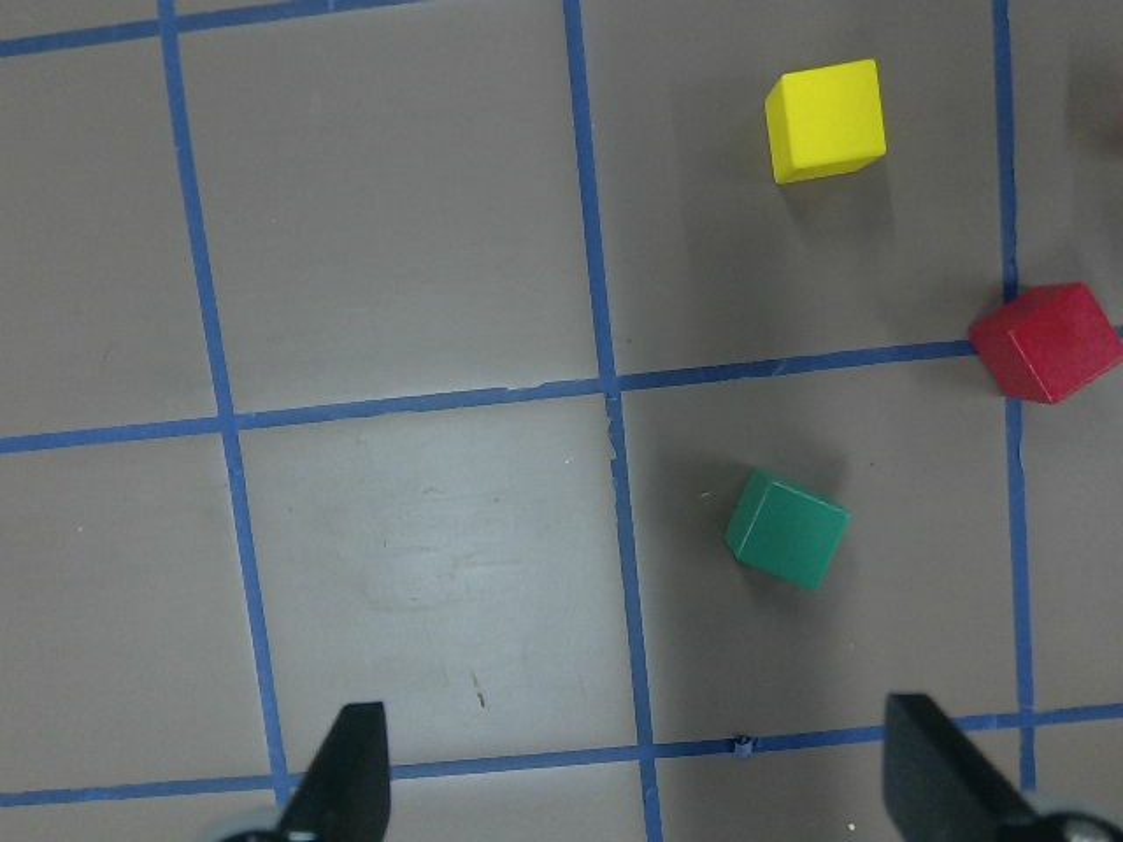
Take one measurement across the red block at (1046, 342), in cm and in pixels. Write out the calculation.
Real size ~ 6.4 cm
Endpoints: (1018, 297), (1076, 390)
Apparent size = sqrt((1076 - 1018)**2 + (390 - 297)**2) = 110 px
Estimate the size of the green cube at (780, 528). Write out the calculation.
Real size ~ 5.9 cm
Endpoints: (736, 509), (833, 552)
Apparent size = sqrt((833 - 736)**2 + (552 - 509)**2) = 106 px
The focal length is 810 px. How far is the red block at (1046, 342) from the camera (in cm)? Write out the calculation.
Distance = focal length * real size / apparent size = 810 * 6.4 / 110 = 47.1 cm
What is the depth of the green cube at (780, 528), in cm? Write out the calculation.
Distance = focal length * real size / apparent size = 810 * 5.9 / 106 = 45.1 cm
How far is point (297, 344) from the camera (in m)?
0.501
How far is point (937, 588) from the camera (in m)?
0.506
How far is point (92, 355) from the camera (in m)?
0.506
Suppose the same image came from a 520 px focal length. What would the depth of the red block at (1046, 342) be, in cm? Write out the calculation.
Distance = focal length * real size / apparent size = 520 * 6.4 / 110 = 30.3 cm
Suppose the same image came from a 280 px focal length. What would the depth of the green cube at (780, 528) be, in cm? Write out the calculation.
Distance = focal length * real size / apparent size = 280 * 5.9 / 106 = 15.6 cm
